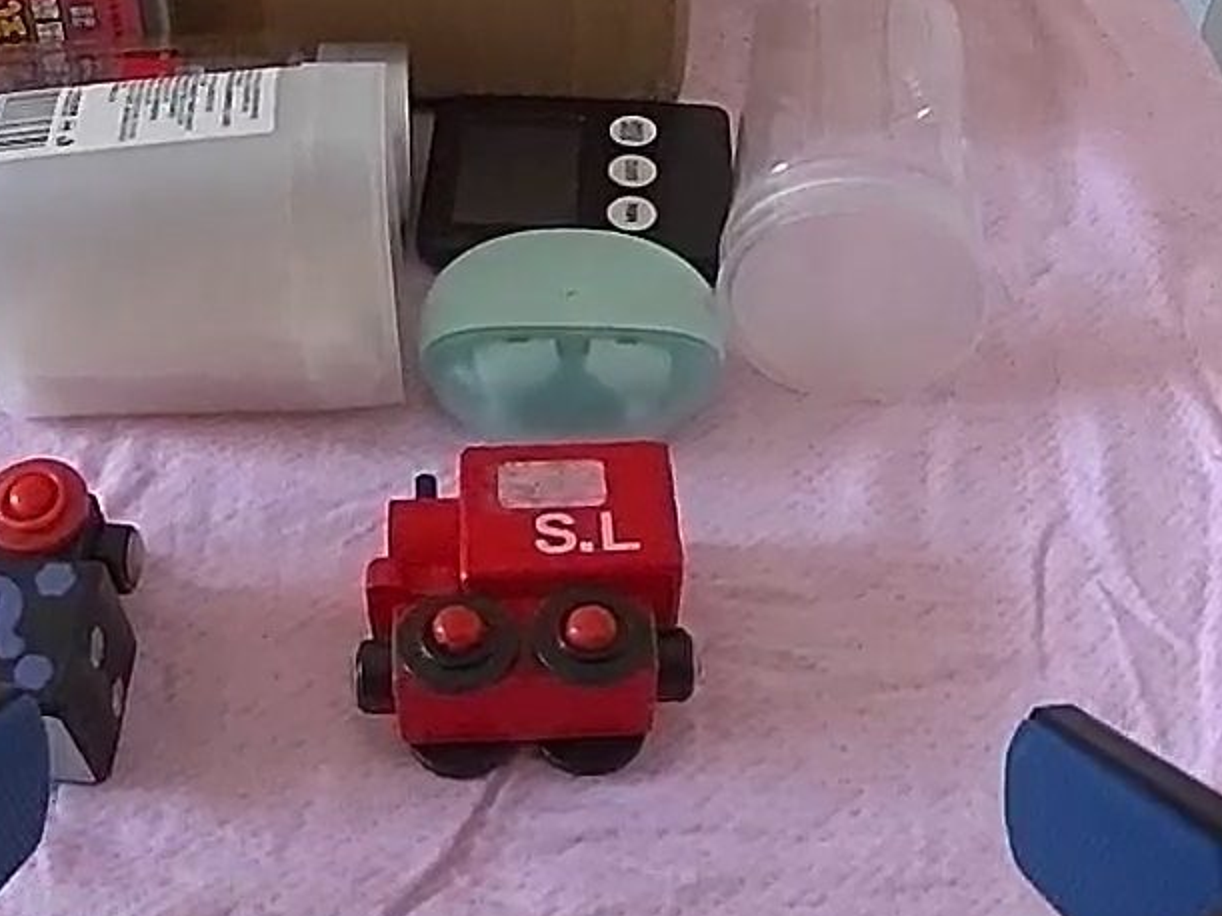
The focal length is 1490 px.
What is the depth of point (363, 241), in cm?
25.6
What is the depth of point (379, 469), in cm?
28.2
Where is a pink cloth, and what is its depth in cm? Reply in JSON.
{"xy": [1143, 523], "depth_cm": 27.2}
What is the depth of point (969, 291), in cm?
27.3
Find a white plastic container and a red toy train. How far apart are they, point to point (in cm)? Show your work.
White plastic container: at (187, 243), depth ≈ 25.5 cm
Red toy train: at (533, 595), depth ≈ 23.5 cm
Difference in the image plane ≈ 8.3 cm
Depth difference = 25.5 - 23.5 = 2.0 cm
Total distance = sqrt(difference in the image plane^2 + depth difference^2) = sqrt(8.3^2 + 2.0^2) = 8.5 cm
